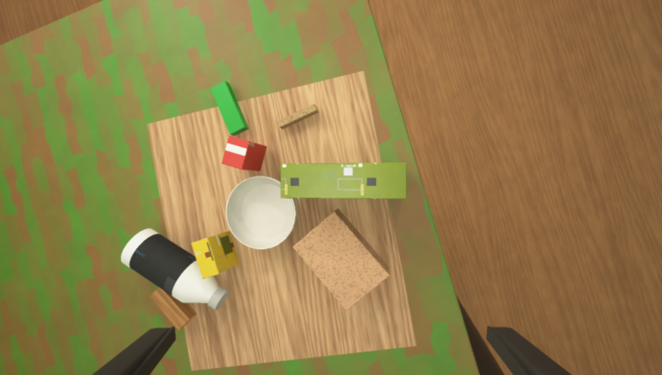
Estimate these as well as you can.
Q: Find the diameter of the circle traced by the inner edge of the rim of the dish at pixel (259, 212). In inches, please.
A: 4 inches
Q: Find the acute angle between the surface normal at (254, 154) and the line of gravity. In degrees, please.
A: 90 degrees
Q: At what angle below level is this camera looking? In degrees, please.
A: 81 degrees
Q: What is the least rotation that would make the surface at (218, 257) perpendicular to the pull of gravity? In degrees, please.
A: 90 degrees
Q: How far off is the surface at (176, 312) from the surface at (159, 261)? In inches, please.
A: 4 inches
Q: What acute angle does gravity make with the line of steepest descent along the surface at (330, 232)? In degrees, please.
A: 90 degrees
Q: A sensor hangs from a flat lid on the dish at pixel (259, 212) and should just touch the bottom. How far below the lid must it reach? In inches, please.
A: 1 inch
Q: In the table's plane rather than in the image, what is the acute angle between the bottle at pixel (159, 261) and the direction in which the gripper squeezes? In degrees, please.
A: 29 degrees
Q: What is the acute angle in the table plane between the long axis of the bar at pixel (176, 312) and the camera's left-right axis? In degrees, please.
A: 45 degrees
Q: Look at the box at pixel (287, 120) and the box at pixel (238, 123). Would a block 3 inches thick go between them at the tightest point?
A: No
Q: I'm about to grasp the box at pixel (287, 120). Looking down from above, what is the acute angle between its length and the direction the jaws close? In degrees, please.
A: 23 degrees
